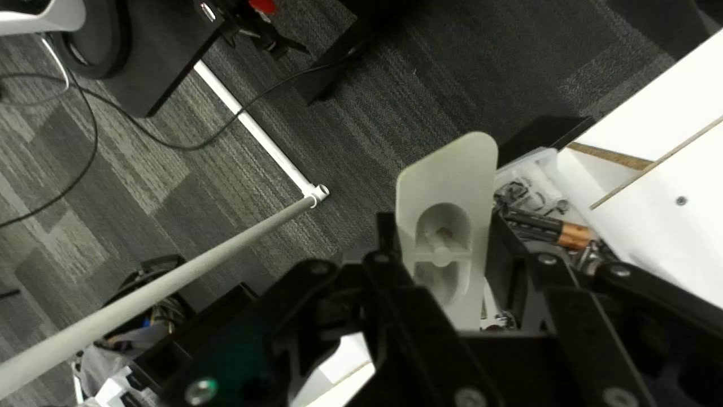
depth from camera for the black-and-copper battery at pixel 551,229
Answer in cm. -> 23.1 cm
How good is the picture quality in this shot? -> It is a bit soft and grainy, with dark shadows and some very bright white areas.
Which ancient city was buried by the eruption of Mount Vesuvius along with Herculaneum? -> Pompeii
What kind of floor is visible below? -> Patterned gray carpet
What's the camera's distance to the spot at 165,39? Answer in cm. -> 47.0 cm
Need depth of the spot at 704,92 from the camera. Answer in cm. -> 54.1 cm
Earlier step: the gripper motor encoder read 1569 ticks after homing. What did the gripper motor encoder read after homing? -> It read 1569 ticks.
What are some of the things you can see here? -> White pipes, dark cables, a battery, small metal parts, a bag
